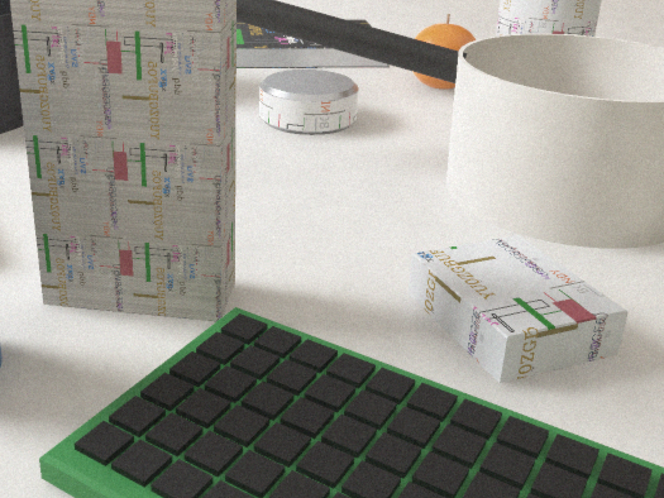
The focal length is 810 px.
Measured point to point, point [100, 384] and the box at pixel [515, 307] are 19.8 centimeters apart.
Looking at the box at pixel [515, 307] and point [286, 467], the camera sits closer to point [286, 467].
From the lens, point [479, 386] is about 38.4 centimeters away.
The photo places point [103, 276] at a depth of 40.8 centimeters.
